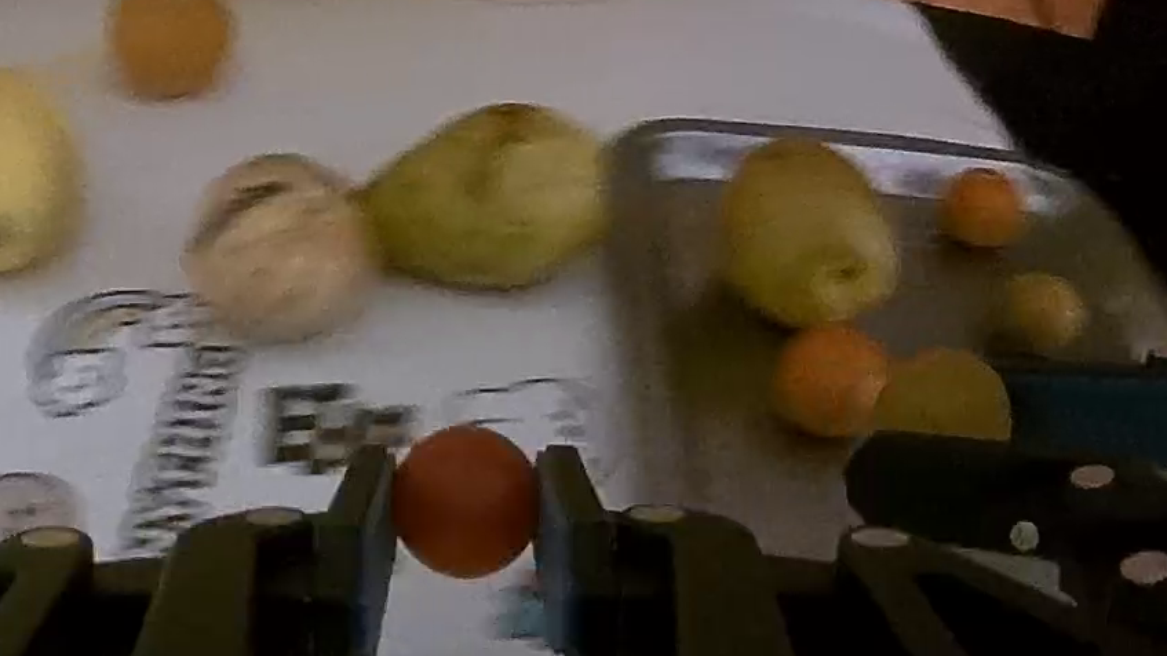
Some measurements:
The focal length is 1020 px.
Q: To put the metal tray seen at <711, 440> where the pear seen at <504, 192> is, should it go right or left in the photo?
A: left
Q: Someone wants to drag the small red tomato seen at <466, 489> to the metal tray seen at <711, 440>. Do they drag it right or left in the picture?
A: right
Q: Please state whether the pear is down or up from the small red tomato seen at <466, 489> in the image frame.
A: up
Q: The metal tray seen at <711, 440> stays where it is. Does the pear need to move up or down in the image to get there?
A: down
Q: Seen from the camera, does the small red tomato seen at <466, 489> have to move closer or farther to get over to the pear?
A: farther
Q: Is the width of the pear shorter than 2 inches? (yes/no)
A: no
Q: So to get the small red tomato seen at <466, 489> to the metal tray seen at <711, 440>, are we moving it closer to the camera or farther from the camera?
A: farther
